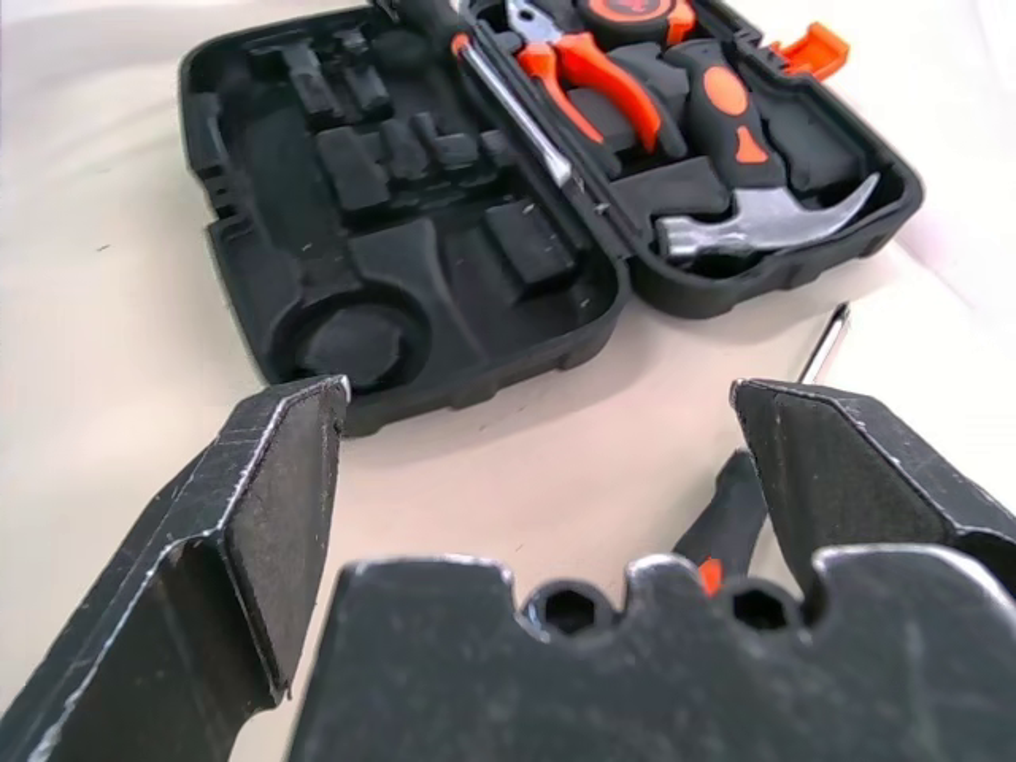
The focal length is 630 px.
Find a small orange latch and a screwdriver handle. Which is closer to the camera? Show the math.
Small orange latch: at (819, 54), depth ~ 32.9 cm
Screwdriver handle: at (721, 115), depth ~ 29.2 cm
Depths: 29.2 < 32.9
Answer: screwdriver handle
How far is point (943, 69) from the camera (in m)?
0.377
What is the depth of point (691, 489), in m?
0.223
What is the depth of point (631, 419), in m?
0.238
